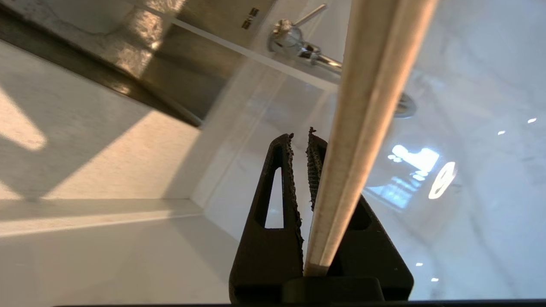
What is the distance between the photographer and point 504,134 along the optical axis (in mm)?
522

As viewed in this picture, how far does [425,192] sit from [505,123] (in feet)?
0.651

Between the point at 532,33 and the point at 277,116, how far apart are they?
523mm

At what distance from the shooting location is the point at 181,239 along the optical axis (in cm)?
51.6

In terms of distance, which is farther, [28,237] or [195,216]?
[195,216]

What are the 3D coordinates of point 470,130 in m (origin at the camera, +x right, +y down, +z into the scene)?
(0.386, -0.045, 0.536)

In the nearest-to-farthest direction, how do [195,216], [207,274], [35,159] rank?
[35,159]
[207,274]
[195,216]

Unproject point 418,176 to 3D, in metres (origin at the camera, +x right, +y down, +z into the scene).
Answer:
(0.292, 0.046, 0.553)

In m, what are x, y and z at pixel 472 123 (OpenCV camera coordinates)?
(0.390, -0.059, 0.536)

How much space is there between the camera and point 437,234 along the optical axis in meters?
0.538

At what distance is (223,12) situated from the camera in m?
0.603

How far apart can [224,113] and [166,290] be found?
0.336m

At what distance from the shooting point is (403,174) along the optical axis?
1.837 feet

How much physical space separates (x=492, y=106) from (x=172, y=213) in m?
0.665

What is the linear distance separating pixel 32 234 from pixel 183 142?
0.242 m

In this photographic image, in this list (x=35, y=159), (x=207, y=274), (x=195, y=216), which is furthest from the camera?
(x=195, y=216)

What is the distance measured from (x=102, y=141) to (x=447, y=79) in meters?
0.624

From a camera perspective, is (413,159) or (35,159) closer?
(35,159)

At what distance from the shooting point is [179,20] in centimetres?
62.5

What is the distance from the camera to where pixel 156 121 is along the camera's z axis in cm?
42.6

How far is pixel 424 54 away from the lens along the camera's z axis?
1.860 ft

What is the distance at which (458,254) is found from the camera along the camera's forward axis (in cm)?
52.5

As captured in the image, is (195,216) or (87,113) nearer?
(87,113)
